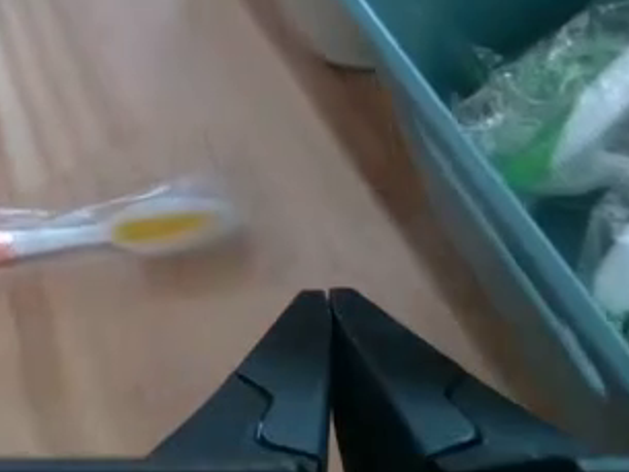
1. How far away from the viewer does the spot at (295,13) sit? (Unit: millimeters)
About 202mm.
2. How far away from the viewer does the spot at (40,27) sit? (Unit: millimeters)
About 223mm.
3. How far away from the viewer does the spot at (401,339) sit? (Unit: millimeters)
About 85mm.
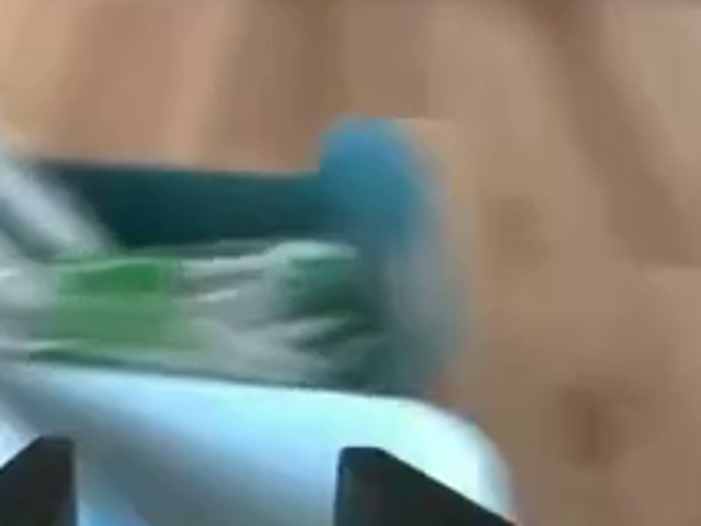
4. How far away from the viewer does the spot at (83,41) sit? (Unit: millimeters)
About 613mm.
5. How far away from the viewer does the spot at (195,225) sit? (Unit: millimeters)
About 430mm.
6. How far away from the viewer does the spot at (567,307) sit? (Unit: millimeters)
About 480mm.
